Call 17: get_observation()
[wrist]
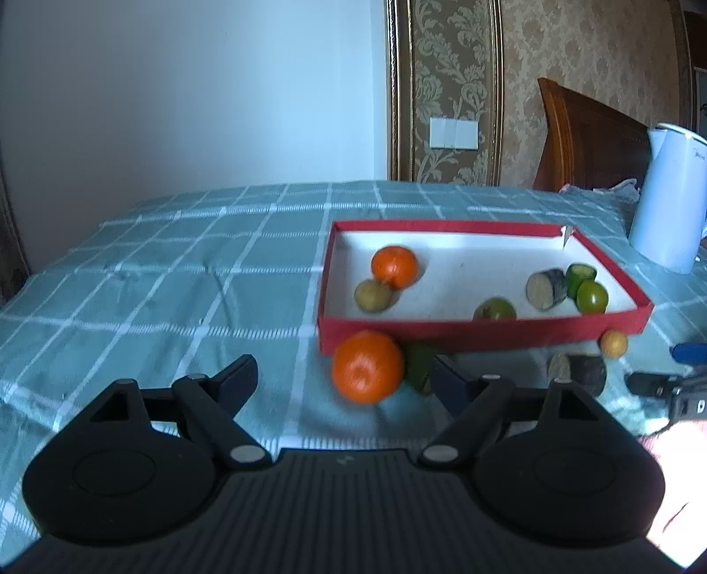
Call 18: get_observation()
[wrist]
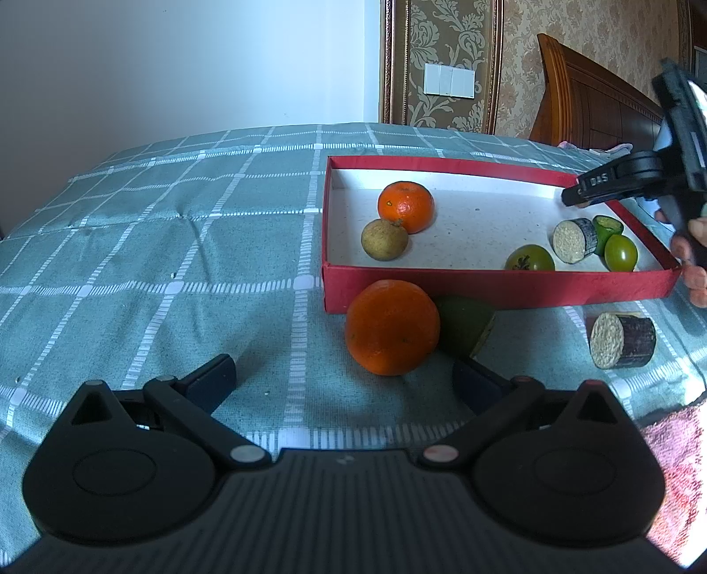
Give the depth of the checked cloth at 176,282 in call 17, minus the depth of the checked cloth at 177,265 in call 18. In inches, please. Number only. 4
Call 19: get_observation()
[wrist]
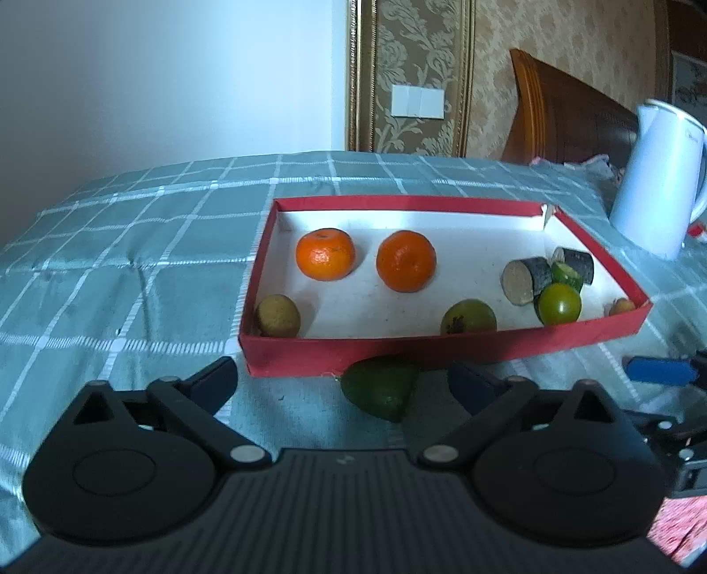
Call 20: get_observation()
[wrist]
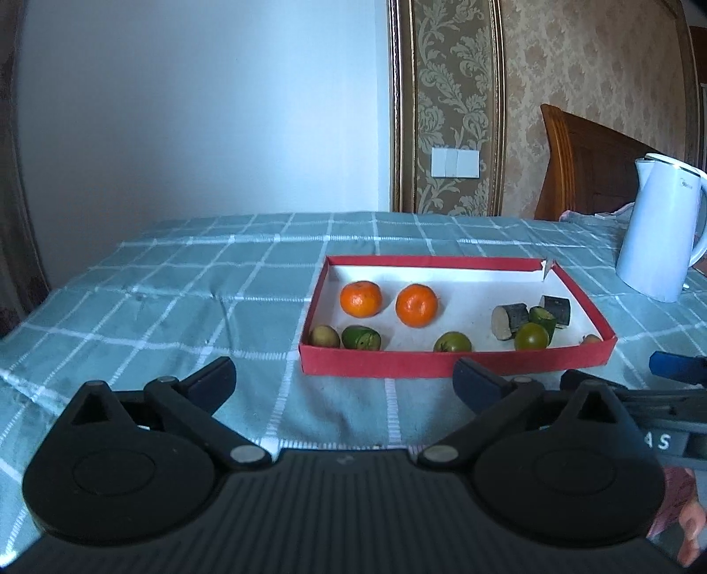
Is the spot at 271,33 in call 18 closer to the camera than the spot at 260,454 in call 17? No
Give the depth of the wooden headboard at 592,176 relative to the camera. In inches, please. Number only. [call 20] 39
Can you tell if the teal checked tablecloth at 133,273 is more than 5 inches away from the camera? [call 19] Yes
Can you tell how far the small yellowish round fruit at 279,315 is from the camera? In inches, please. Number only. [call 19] 7
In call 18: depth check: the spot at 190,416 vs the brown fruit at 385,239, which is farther brown fruit at 385,239
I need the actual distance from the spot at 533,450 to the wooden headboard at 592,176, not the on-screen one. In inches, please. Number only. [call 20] 56
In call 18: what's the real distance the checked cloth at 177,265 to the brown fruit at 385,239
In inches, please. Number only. 6
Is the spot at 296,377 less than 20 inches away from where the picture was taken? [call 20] Yes
